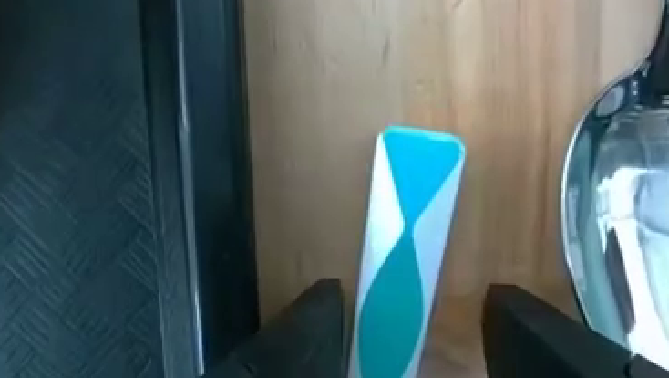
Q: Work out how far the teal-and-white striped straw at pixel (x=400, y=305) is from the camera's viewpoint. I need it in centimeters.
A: 10.0 cm
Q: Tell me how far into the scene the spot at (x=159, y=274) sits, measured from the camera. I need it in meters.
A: 0.105 m
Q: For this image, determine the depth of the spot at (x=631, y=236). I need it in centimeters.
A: 9.6 cm
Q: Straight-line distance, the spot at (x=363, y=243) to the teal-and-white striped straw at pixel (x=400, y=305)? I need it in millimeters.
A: 12 mm
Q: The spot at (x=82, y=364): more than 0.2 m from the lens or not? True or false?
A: false
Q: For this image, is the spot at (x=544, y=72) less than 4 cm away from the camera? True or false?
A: false
